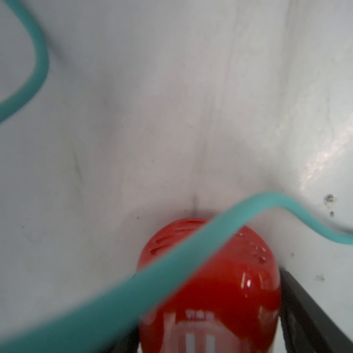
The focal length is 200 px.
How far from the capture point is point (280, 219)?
0.256ft

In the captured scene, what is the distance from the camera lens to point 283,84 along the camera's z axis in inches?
2.38

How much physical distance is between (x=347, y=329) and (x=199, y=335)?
0.290 ft

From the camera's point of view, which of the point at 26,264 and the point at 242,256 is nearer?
the point at 242,256

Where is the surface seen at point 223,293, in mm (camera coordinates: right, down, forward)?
(16, 37, 66)

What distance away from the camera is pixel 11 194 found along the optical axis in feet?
0.353

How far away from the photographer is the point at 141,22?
0.217ft

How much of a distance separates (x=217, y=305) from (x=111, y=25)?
0.093 m

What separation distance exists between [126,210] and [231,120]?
0.060m

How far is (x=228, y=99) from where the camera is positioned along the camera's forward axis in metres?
0.067

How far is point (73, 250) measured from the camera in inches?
4.43

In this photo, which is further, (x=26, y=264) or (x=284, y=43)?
(x=26, y=264)

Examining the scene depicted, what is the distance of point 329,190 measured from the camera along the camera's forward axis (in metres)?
0.068

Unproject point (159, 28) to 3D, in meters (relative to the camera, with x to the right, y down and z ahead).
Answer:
(-0.005, -0.045, 0.065)

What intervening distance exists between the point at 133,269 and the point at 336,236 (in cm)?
9.7

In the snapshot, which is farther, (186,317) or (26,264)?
(26,264)

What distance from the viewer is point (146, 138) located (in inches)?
3.16
